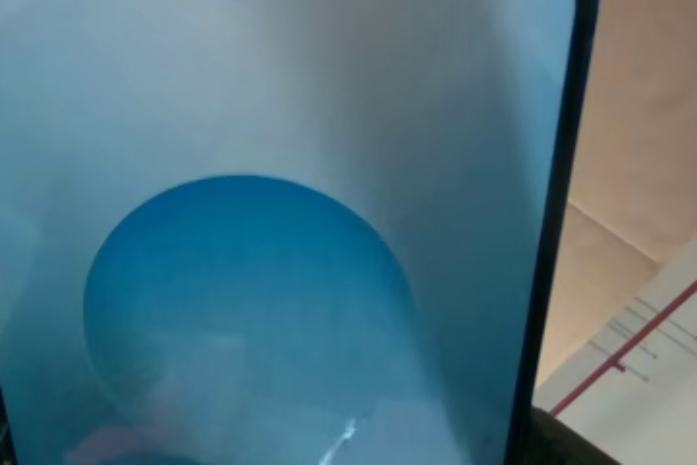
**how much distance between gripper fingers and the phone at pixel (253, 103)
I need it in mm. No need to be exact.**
Around 52 mm

